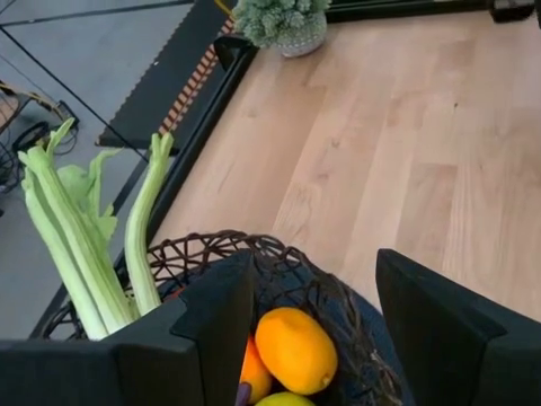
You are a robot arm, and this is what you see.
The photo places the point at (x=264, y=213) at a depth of 449 millimeters.
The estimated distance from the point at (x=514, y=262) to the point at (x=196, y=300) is 347 millimeters.
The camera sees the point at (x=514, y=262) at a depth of 324 millimeters.
